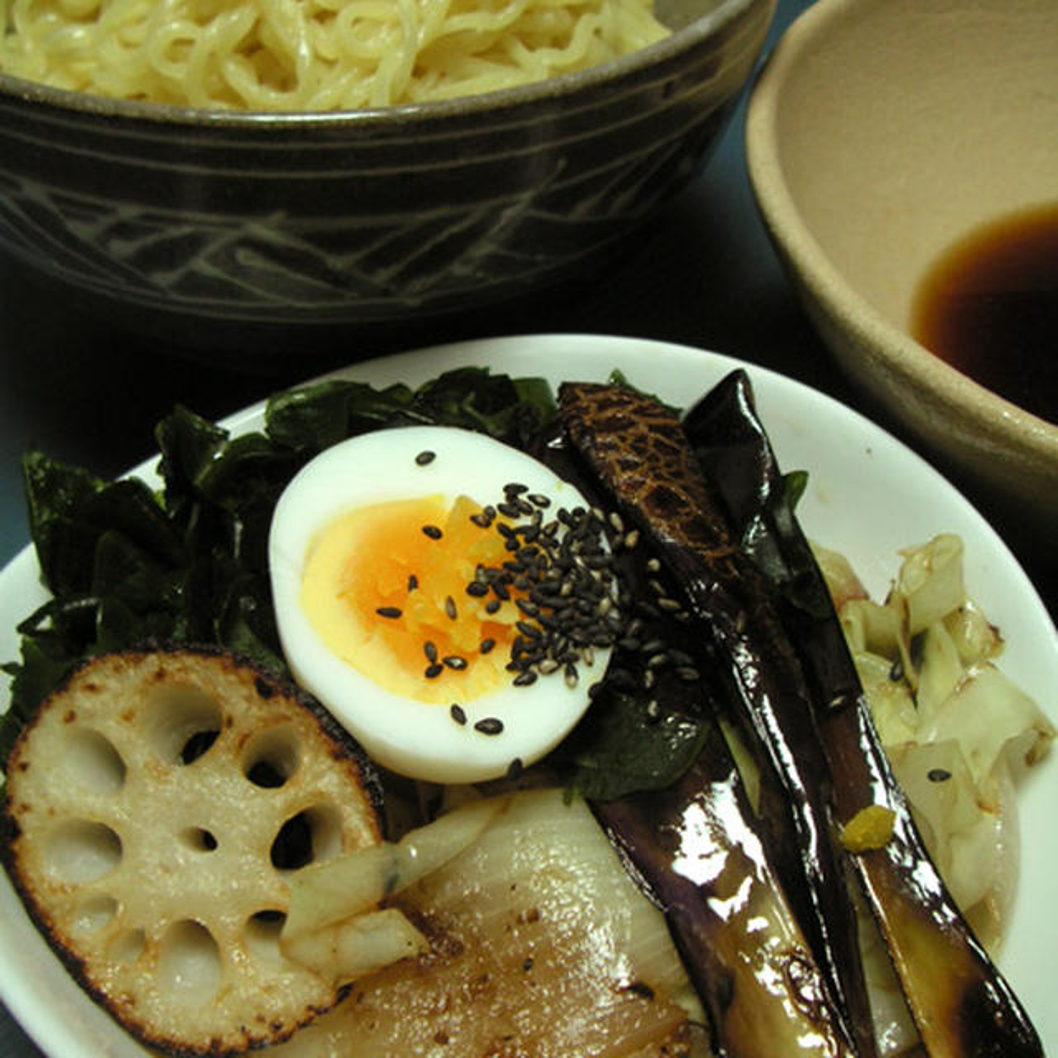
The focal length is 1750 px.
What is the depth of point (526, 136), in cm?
26.8
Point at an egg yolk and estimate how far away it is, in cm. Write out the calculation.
Location: (412, 599)
Endpoints: (331, 524), (508, 681)
Span in pixels = √((508 − 331)² + (681 − 524)²) = 237 px
True span ≈ 3.3 cm
Distance = focal length × true span / span in pixels = 1750 × 3.3 / 237 = 24.4 cm
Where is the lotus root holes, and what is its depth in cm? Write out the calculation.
Location: (189, 964)
Endpoints: (185, 919), (192, 1005)
Span in pixels = √((192 − 185)² + (1005 − 919)²) = 86 px
True span ≈ 1.1 cm
Distance = focal length × true span / span in pixels = 1750 × 1.1 / 86 = 22.4 cm
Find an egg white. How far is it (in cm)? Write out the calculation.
Location: (356, 691)
Endpoints: (366, 433), (471, 781)
Span in pixels = √((471 − 366)² + (781 − 433)²) = 363 px
True span ≈ 5.1 cm
Distance = focal length × true span / span in pixels = 1750 × 5.1 / 363 = 24.6 cm
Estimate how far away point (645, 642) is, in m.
0.253
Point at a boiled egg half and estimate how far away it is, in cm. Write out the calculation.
Location: (442, 599)
Endpoints: (323, 453), (557, 741)
Span in pixels = √((557 − 323)² + (741 − 453)²) = 371 px
True span ≈ 5.3 cm
Distance = focal length × true span / span in pixels = 1750 × 5.3 / 371 = 25.0 cm
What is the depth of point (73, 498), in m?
0.278
